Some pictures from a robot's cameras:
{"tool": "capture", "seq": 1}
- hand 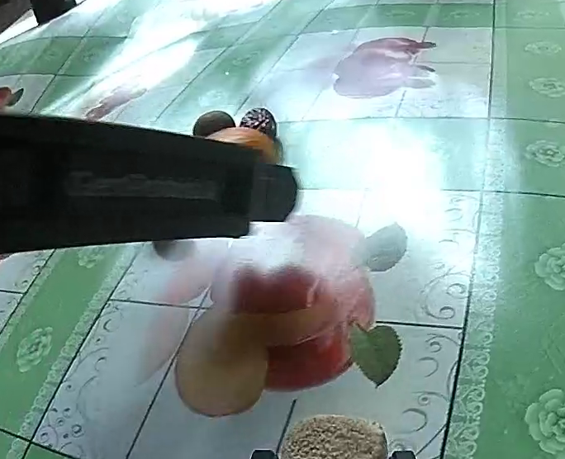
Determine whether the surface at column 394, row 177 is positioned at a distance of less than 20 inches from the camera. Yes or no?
Yes.
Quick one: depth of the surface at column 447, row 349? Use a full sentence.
The surface at column 447, row 349 appears at a camera distance of 5.8 inches.
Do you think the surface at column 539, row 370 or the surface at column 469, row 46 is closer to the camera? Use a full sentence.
In the comparison between the surface at column 539, row 370 and the surface at column 469, row 46, the closer to the camera is the surface at column 539, row 370.
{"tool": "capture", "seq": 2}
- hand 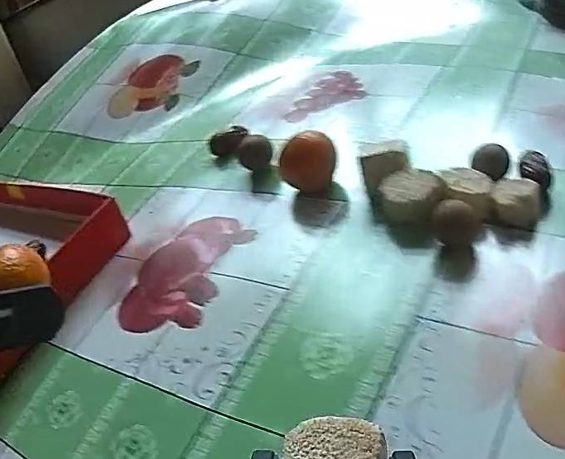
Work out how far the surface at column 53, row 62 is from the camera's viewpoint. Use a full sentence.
Looking through the camera, the surface at column 53, row 62 is about 75.6 inches away.
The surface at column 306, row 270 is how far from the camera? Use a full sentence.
Measured from the camera, the surface at column 306, row 270 is 9.7 inches away.
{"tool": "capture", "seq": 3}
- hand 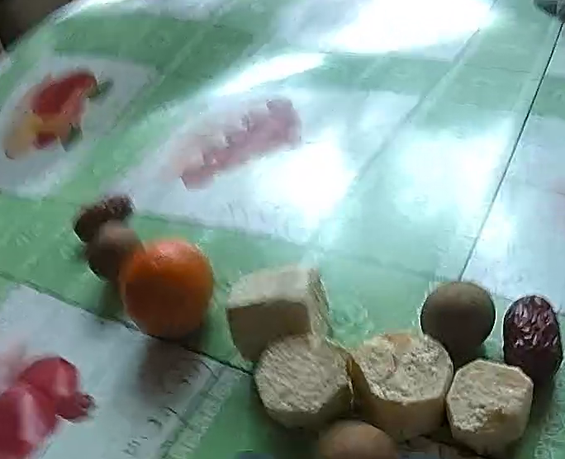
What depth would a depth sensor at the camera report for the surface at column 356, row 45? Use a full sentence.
The distance between the camera and the surface at column 356, row 45 comes out to 14.2 inches.
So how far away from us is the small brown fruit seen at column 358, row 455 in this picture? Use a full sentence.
The z-distance from the camera to the small brown fruit seen at column 358, row 455 is 4.5 inches.
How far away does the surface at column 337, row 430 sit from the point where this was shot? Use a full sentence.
The image puts the surface at column 337, row 430 at a depth of 4.8 inches.
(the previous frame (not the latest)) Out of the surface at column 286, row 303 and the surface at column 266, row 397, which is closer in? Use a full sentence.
Depth-wise, of the surface at column 286, row 303 and the surface at column 266, row 397, the nearer is the surface at column 266, row 397.
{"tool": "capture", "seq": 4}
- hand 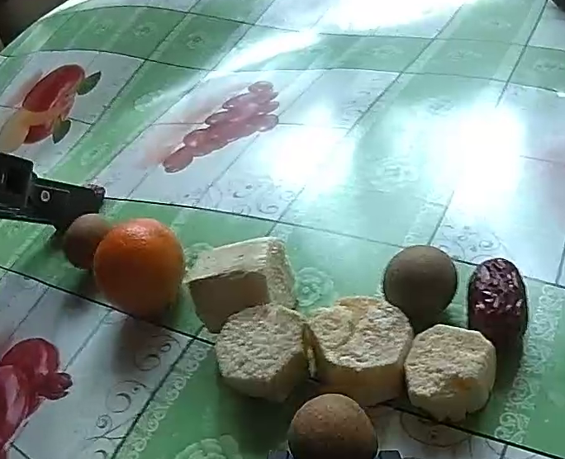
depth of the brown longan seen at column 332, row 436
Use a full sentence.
The camera depth at the brown longan seen at column 332, row 436 is 4.4 inches.
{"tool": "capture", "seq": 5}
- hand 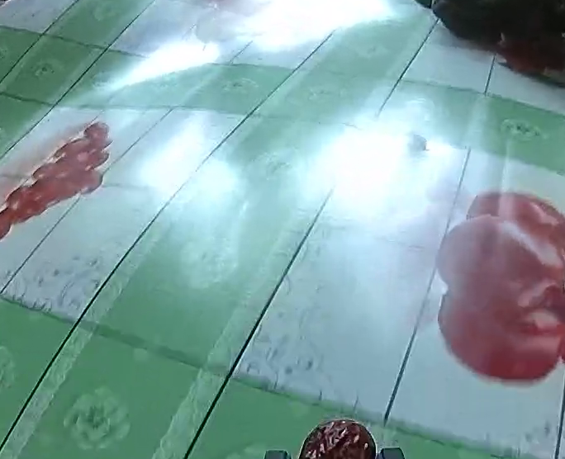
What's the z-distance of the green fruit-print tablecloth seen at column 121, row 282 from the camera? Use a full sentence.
Looking through the camera, the green fruit-print tablecloth seen at column 121, row 282 is about 7.1 inches away.
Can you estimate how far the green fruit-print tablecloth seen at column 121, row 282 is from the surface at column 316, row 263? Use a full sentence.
The segment joining the surface at column 316, row 263 and the green fruit-print tablecloth seen at column 121, row 282 has a length of 2.8 inches.
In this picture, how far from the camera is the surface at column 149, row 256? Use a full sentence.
Looking through the camera, the surface at column 149, row 256 is about 7.4 inches away.
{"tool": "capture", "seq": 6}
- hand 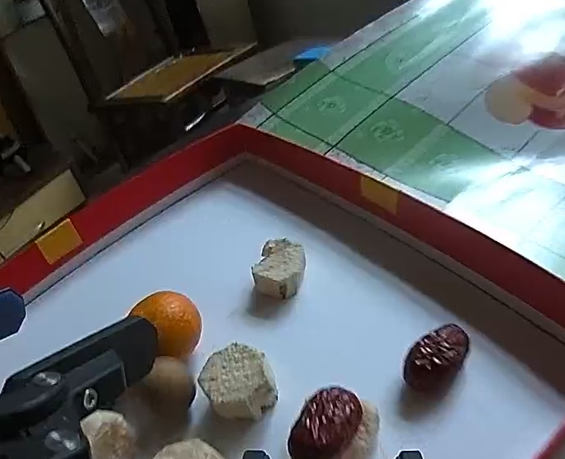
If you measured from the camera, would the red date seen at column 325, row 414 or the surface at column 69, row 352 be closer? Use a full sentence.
Comparing the red date seen at column 325, row 414 and the surface at column 69, row 352, the smaller distance from the camera belongs to the surface at column 69, row 352.
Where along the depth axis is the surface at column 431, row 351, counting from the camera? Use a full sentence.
Relative to the camera, the surface at column 431, row 351 sits at a depth of 6.9 inches.
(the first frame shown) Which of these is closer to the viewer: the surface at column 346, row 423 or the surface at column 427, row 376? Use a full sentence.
Looking at the surface at column 346, row 423 and the surface at column 427, row 376, what sits nearer the lens is the surface at column 346, row 423.
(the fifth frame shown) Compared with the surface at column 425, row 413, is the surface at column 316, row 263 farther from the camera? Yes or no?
Yes.
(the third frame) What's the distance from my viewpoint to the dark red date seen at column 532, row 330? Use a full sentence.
The distance between the lens and the dark red date seen at column 532, row 330 is 5.3 inches.
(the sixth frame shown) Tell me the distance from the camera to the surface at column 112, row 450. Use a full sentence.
The image puts the surface at column 112, row 450 at a depth of 6.6 inches.
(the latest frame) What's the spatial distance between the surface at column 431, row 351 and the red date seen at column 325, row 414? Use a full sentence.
The straight-line distance between the surface at column 431, row 351 and the red date seen at column 325, row 414 is 1.9 inches.
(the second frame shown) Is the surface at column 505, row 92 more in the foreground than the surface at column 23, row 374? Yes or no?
No.
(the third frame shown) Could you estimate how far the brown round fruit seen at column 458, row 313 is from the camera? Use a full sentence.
The brown round fruit seen at column 458, row 313 has a depth from the camera of 5.6 inches.
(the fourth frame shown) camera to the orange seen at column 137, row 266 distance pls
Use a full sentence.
The range from the camera to the orange seen at column 137, row 266 is 6.8 inches.
